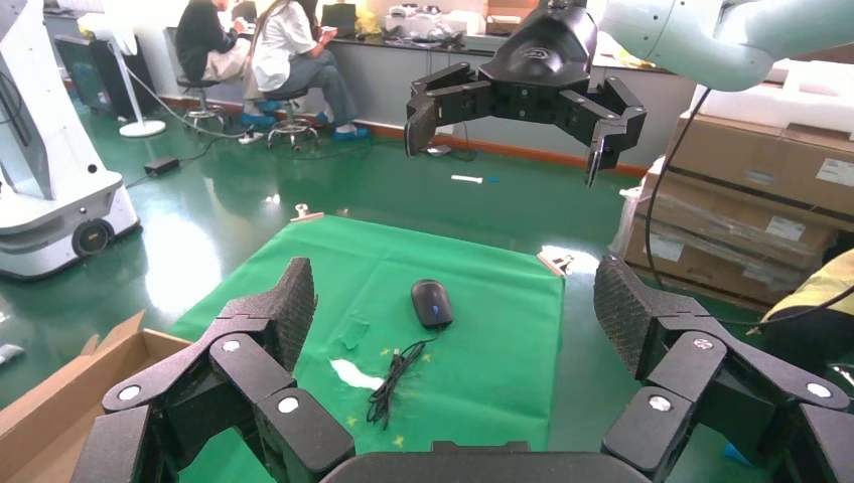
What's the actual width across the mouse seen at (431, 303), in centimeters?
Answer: 5.8
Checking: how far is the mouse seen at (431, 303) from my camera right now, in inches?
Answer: 28.2
